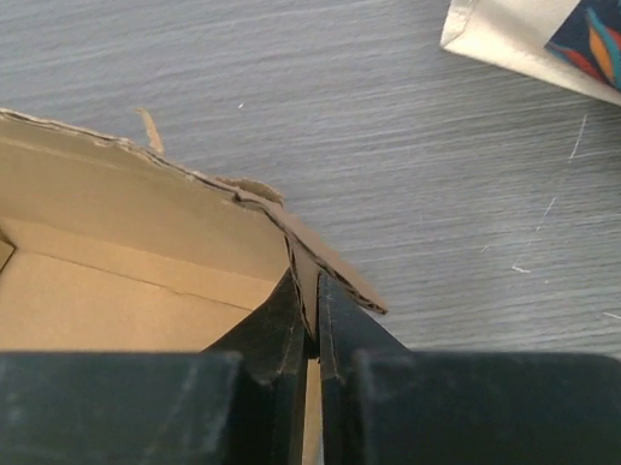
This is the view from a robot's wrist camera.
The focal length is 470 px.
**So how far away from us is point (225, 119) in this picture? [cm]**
28.5 centimetres

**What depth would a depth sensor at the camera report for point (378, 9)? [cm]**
29.3 centimetres

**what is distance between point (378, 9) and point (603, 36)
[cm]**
13.3 centimetres

